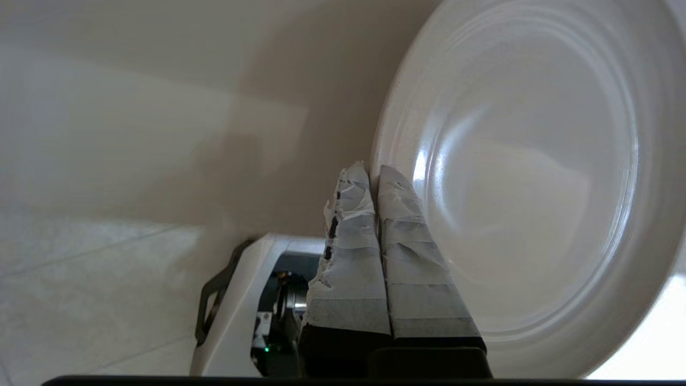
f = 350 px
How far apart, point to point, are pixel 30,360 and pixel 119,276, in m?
Roughly 0.306 m

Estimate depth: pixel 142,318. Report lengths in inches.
Roughly 38.4 in

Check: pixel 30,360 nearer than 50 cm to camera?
No

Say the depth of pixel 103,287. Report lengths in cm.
Roughly 93.1 cm

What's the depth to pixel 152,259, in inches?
Roughly 37.8 in

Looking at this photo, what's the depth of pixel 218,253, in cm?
Roughly 102.1 cm

